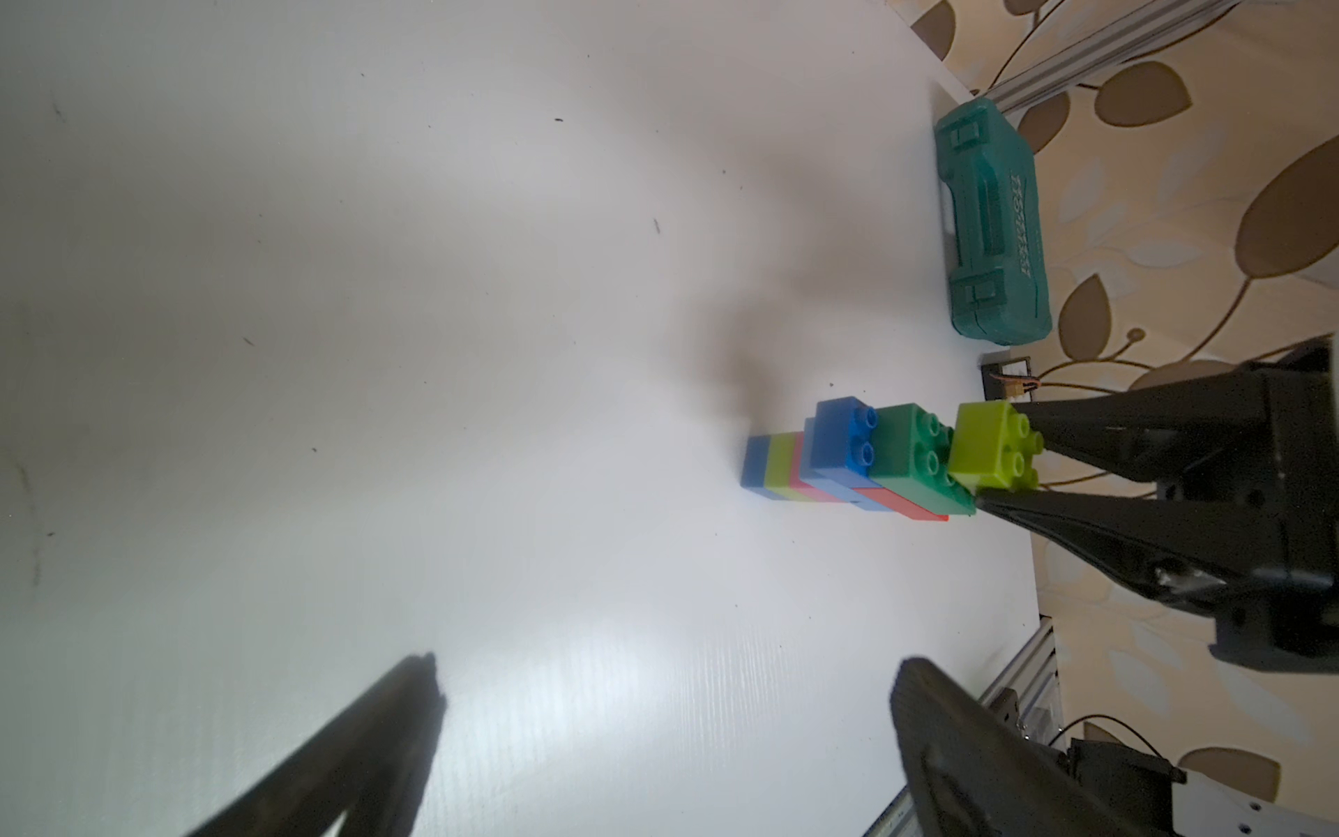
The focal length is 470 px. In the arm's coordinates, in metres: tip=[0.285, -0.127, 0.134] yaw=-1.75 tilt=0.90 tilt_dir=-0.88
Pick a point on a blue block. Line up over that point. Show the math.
Blue block: pixel (854, 464)
Where the gripper would land: (474, 592)
Offset right in the picture ~ 0.139 m
Offset up in the picture ~ 0.050 m
Picture right, in the arm's axes = (cos(yaw), sin(yaw)) = (cos(-1.75), sin(-1.75)) = (-0.178, -0.984)
Picture up, in the arm's axes = (-sin(yaw), cos(yaw)) = (0.984, -0.178)
Move = offset right * picture right + offset up * picture up = 0.139 * (-0.178, -0.984) + 0.050 * (0.984, -0.178) = (0.024, -0.146) m
Goal = tip + move = (0.285, -0.127) + (0.024, -0.146) = (0.309, -0.273) m
Distance to move = sqrt(0.024**2 + (-0.146)**2) = 0.148 m
Lined up already (within 0.02 m)? 0.148 >= 0.02, so no
